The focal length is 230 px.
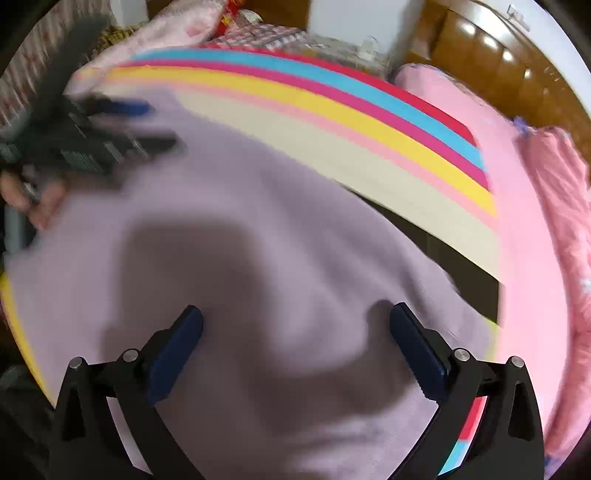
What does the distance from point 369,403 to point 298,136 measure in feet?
0.765

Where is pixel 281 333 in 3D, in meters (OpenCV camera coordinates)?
(-0.010, 0.052, 0.127)

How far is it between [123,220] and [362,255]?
0.630 feet

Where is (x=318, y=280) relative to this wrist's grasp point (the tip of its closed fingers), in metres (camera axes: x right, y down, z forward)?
(0.012, -0.015, 0.014)

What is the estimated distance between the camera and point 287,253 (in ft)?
0.491

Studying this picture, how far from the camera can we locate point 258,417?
0.341 feet

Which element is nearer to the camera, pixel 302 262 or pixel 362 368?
pixel 362 368

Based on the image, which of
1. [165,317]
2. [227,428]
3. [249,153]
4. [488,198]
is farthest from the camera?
[488,198]

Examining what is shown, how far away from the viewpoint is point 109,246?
0.460 feet

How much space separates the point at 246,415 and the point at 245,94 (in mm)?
324

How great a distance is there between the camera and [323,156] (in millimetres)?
201

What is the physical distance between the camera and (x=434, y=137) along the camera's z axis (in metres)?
0.253

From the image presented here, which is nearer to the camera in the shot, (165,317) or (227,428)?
(227,428)

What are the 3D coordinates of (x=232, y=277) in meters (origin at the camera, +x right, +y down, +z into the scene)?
(-0.042, 0.021, 0.140)

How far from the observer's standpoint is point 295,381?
0.115 meters

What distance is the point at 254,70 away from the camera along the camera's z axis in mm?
277

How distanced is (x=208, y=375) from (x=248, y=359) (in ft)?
0.092

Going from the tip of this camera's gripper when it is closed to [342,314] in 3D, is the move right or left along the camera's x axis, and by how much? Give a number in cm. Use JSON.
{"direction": "right", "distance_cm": 2.7}

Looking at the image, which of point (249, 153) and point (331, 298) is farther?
point (249, 153)

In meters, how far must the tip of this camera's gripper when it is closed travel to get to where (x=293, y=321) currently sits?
0.009

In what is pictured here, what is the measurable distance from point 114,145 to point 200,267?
0.116 m

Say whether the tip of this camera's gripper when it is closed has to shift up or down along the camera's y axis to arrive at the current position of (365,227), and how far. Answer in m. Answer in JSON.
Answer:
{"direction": "up", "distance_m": 0.049}

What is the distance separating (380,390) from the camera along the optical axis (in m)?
0.113

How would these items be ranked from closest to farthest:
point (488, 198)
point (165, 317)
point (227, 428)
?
point (227, 428) < point (165, 317) < point (488, 198)

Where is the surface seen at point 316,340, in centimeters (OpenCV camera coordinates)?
(1.1, 5.6, 12.6)

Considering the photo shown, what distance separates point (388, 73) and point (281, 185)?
47.32 inches

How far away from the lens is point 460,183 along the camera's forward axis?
0.221 m
